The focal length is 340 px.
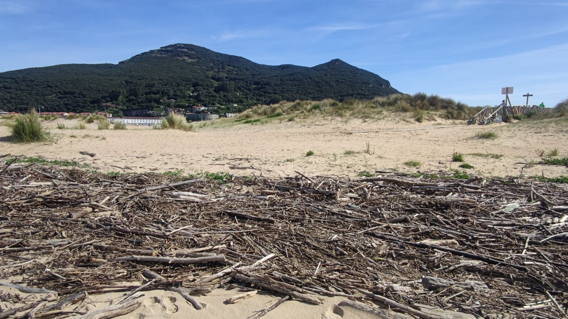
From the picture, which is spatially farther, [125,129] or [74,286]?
[125,129]

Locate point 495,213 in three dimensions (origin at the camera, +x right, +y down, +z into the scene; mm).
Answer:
(2489, 633, 3992)

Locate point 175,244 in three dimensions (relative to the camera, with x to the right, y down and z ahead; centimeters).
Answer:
(-105, 82, 328)

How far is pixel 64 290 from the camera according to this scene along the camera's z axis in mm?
2549

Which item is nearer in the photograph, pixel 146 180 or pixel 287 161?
pixel 146 180

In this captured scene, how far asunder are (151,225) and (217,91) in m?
66.5

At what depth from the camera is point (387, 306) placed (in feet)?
7.84

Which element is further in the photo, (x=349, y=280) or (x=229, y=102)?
(x=229, y=102)

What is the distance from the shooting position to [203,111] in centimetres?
4600

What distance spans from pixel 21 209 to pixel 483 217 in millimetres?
5550

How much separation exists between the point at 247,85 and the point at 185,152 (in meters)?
67.5

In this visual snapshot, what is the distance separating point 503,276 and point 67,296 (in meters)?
3.40

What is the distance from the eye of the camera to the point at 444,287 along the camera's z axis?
8.57 feet

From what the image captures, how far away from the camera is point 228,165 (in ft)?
24.1

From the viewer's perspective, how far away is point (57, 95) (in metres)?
58.2

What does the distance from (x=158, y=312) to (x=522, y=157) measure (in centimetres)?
908

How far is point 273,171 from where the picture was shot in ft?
22.0

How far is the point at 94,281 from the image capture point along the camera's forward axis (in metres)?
2.67

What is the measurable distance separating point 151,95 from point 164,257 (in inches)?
2450

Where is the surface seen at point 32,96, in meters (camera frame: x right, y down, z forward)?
(-41.75, -10.46, 56.28)

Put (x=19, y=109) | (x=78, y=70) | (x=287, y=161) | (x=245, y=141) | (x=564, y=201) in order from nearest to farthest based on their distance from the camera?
(x=564, y=201) → (x=287, y=161) → (x=245, y=141) → (x=19, y=109) → (x=78, y=70)

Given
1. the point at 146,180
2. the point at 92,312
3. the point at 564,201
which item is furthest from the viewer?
the point at 146,180

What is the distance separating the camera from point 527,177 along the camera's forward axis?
234 inches
